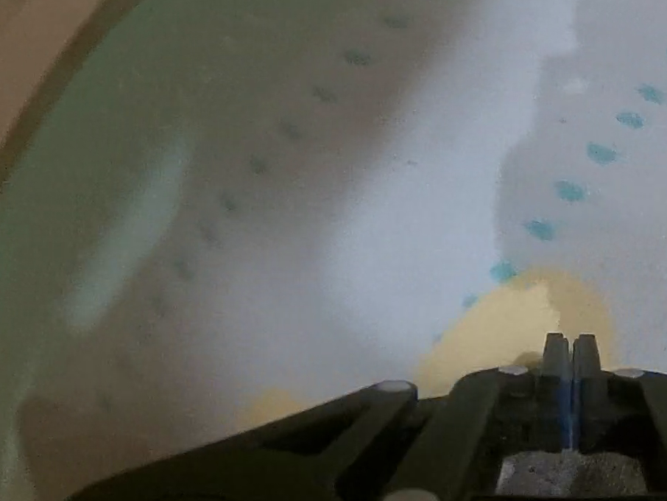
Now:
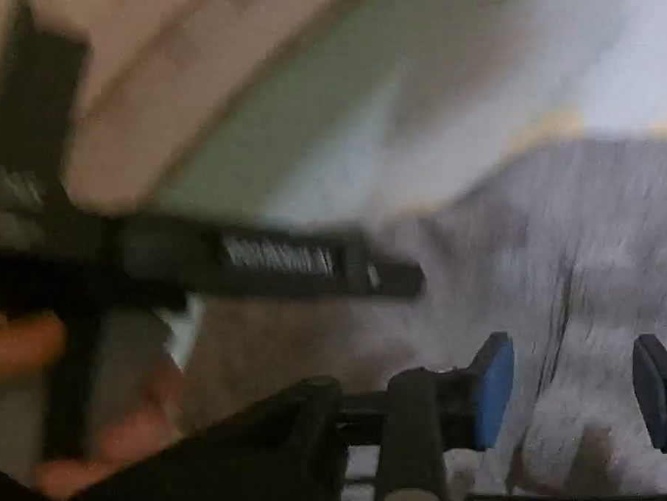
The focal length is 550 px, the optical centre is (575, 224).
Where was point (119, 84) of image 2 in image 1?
out of view
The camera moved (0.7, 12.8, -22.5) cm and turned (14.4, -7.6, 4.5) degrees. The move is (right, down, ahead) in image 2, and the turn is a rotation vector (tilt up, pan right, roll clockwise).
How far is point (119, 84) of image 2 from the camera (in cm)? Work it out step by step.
Same point in image 1: out of view, so can't triangulate
Estimated depth ≈ 52.9 cm
